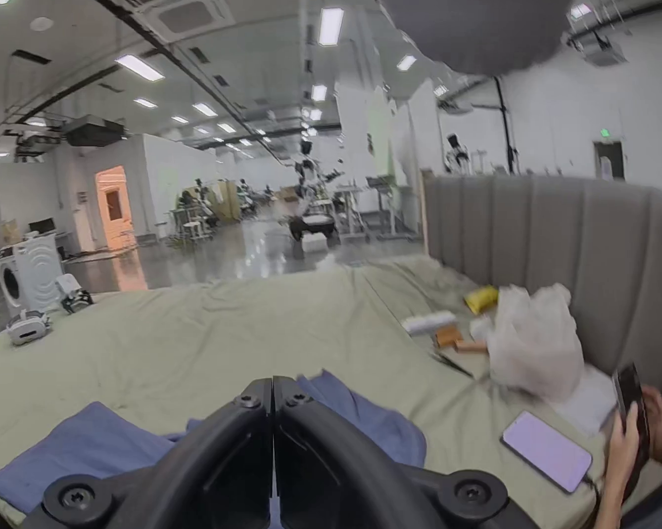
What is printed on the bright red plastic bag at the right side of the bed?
The plastic bag is white, not red.
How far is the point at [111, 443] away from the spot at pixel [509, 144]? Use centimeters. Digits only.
185.3
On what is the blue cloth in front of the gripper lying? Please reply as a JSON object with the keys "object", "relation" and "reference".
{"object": "blue cloth", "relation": "on", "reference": "pale green bed cover"}
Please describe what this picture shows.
A black gripper is positioned over a bed with a pale green cover, on which lie blue cloth and various small items, in a large, brightly lit indoor space with robotic equipment in the background.
